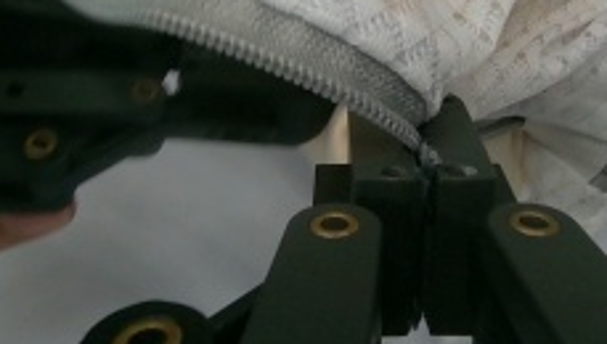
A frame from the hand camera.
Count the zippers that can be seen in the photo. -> There is one zipper in the photo.
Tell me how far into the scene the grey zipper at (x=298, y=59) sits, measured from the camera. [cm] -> 8.5 centimeters
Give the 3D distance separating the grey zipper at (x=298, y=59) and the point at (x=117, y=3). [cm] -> 3.6 centimeters
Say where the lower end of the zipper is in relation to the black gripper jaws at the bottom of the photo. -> The lower end of the zipper is between the two black gripper jaws.
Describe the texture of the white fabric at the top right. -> Lacy, with small holes
